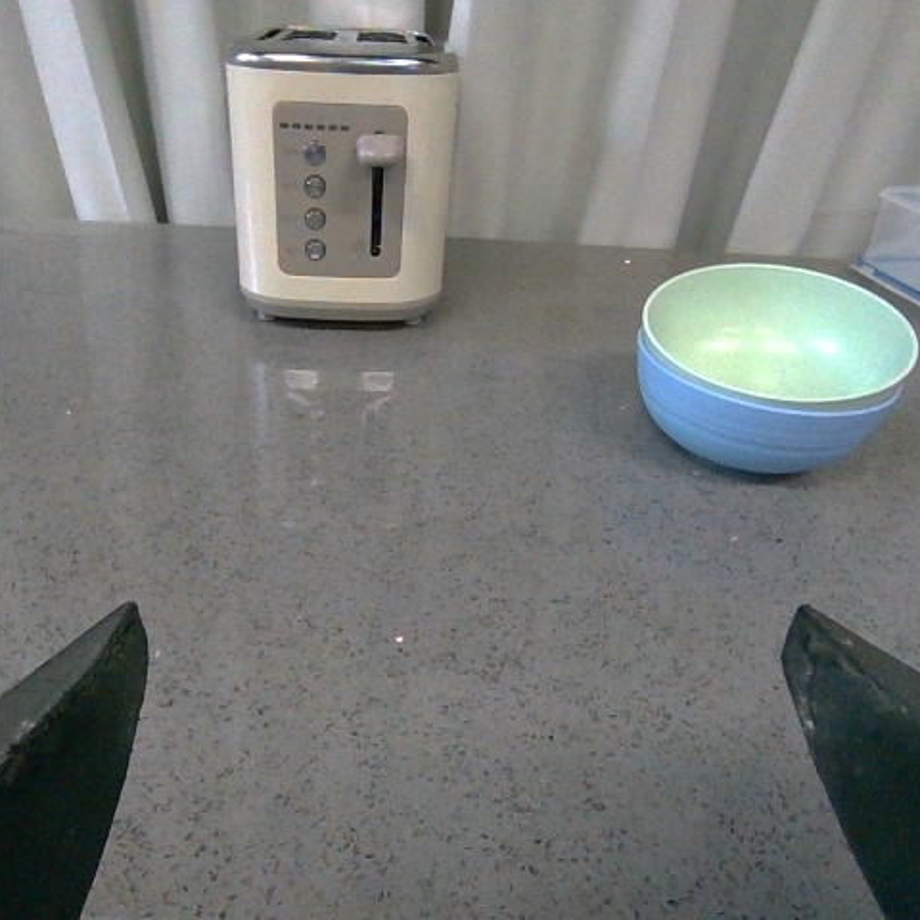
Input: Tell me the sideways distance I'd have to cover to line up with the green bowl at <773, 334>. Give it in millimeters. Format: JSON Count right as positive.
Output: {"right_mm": 226}
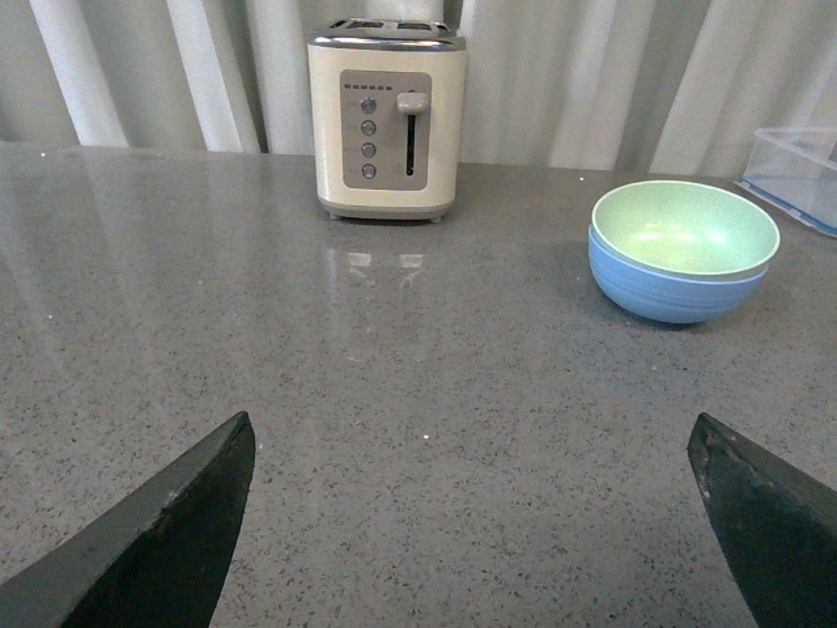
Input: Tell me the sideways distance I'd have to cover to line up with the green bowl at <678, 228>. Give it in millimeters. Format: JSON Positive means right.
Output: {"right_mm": 222}
